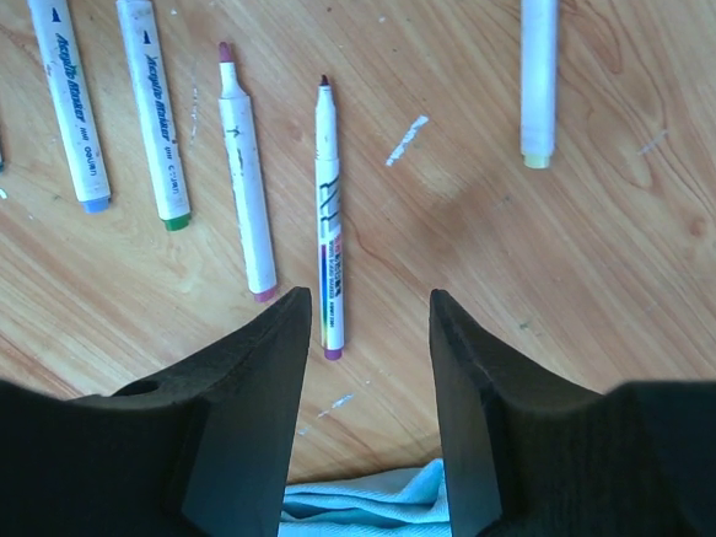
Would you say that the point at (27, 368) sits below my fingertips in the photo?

yes

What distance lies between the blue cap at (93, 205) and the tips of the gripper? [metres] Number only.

0.140

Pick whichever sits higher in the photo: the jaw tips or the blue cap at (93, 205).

the blue cap at (93, 205)

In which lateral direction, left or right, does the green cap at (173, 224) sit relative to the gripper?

left

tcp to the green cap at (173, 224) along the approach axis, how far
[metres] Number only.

0.058

